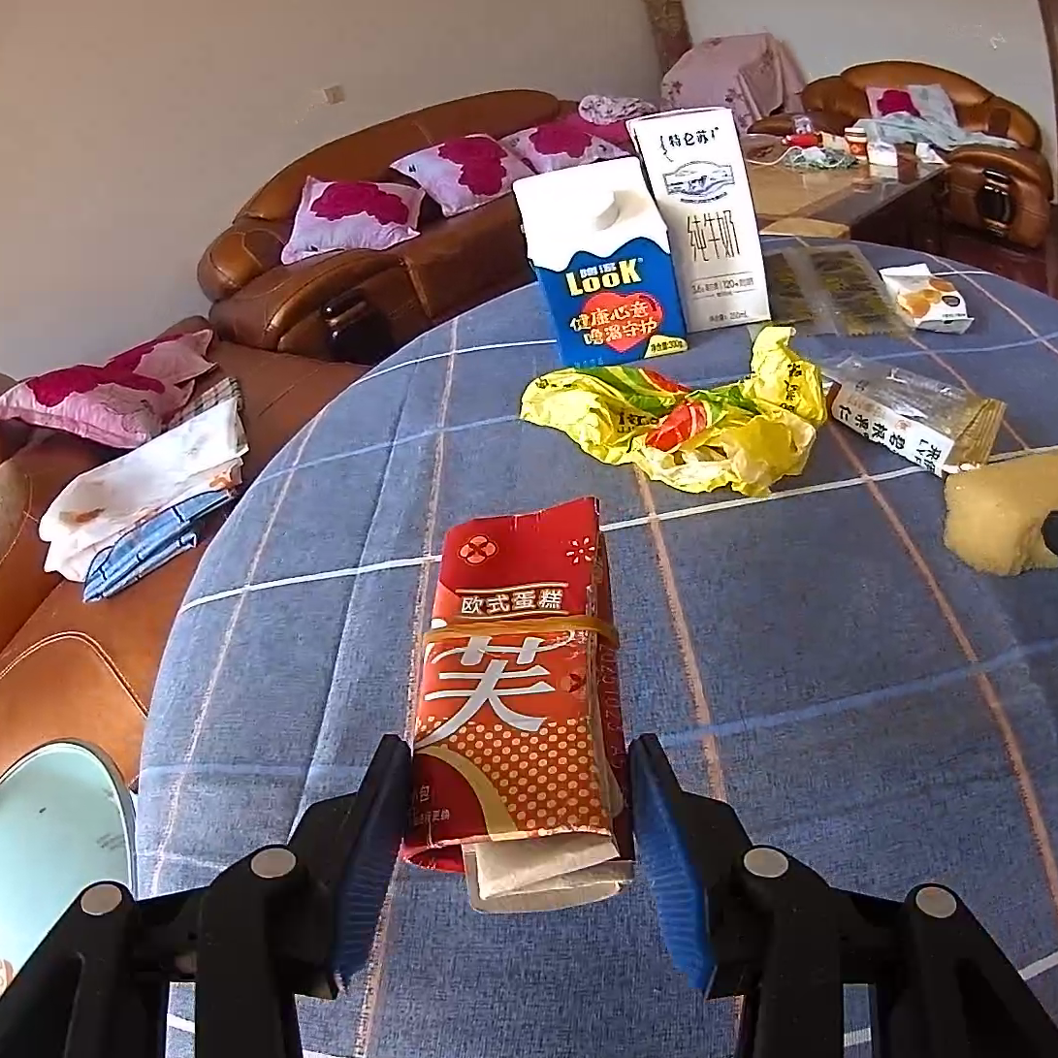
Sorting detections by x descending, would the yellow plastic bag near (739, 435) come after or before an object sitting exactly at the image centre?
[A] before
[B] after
[A]
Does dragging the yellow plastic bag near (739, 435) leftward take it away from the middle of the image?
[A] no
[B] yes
[A]
